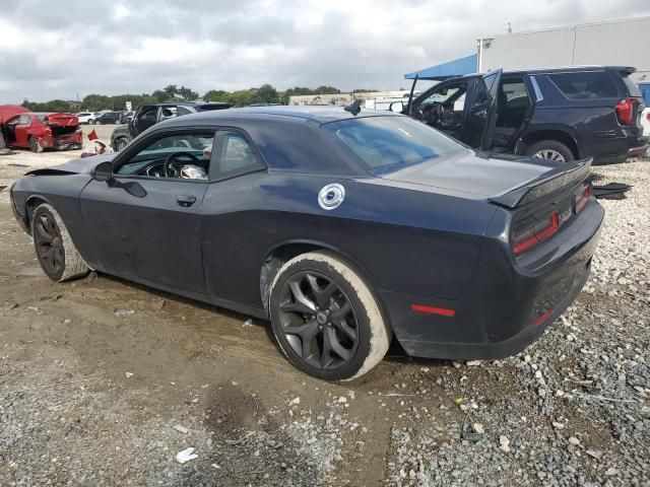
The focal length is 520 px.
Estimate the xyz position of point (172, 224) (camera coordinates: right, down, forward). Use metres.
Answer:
(-0.99, -0.12, 3.39)

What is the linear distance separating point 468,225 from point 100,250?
2.99m

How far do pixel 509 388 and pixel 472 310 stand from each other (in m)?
0.69

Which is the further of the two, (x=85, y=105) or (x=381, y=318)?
(x=85, y=105)

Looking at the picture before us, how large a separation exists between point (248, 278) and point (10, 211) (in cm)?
663

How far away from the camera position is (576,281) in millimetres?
2900

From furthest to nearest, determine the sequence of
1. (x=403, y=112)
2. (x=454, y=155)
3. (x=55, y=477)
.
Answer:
(x=403, y=112) → (x=454, y=155) → (x=55, y=477)

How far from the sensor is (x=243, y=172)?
3.14 metres

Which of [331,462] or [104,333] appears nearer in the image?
[331,462]

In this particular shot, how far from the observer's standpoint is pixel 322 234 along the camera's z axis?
8.89 ft

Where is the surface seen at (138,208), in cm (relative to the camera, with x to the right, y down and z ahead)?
(-129, -24, 360)

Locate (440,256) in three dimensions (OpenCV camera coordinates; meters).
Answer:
(0.52, 0.06, 2.37)

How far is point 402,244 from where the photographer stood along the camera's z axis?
2.46m

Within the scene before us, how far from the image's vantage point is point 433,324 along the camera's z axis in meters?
2.50

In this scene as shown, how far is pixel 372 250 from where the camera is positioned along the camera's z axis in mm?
2553

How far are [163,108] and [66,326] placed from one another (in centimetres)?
1028

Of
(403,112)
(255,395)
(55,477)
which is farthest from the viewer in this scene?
(403,112)

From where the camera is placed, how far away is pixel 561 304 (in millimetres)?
2721

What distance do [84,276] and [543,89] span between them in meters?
6.78

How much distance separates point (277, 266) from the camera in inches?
121

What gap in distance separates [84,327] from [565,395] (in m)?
3.18

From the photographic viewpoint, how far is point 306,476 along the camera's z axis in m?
2.23

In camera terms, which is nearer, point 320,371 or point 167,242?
point 320,371
